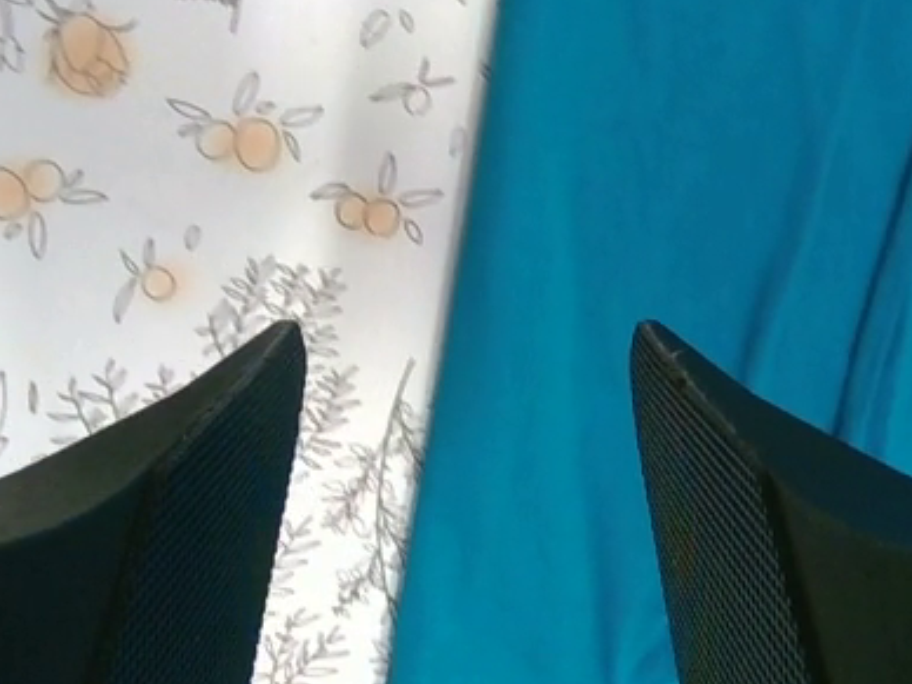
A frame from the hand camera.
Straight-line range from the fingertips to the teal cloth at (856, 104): 0.16 m.
